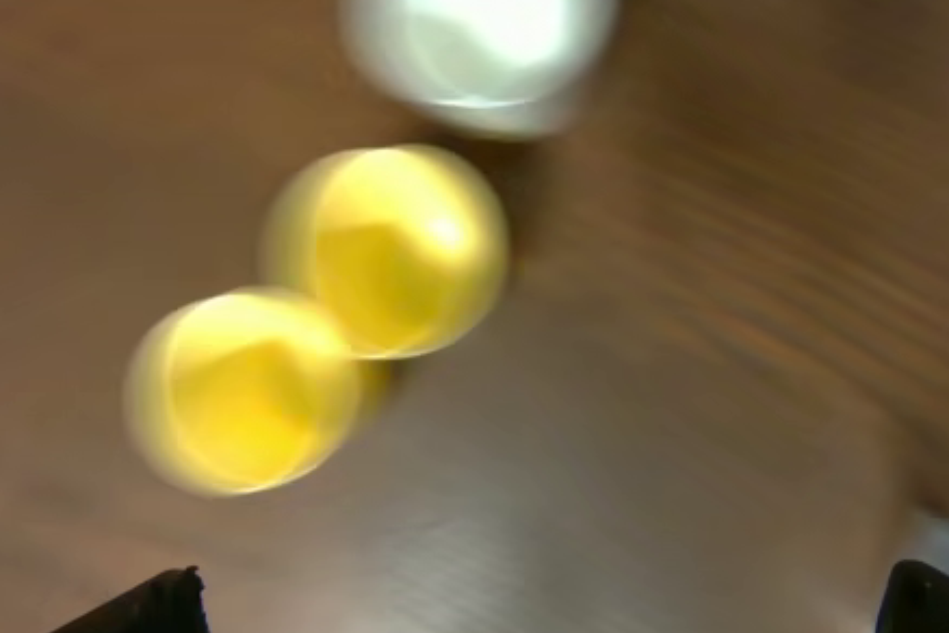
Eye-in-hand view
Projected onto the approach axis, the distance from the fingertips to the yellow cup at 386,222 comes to 8.5 inches.
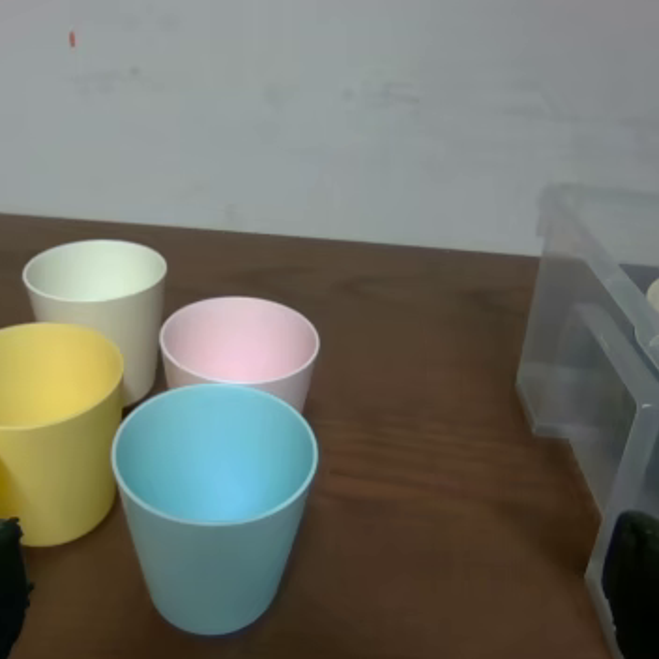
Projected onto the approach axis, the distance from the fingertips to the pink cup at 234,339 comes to 9.0 inches.
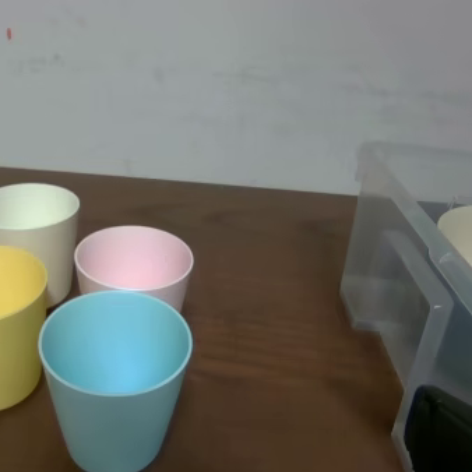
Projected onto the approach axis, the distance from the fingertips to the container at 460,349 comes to 4.5 inches.
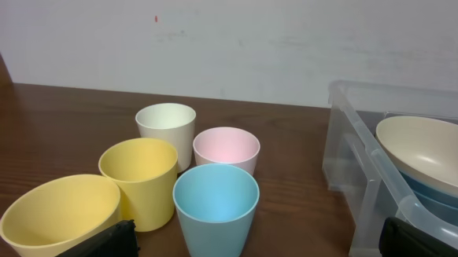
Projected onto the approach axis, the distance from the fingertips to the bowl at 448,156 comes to 10.3 inches.
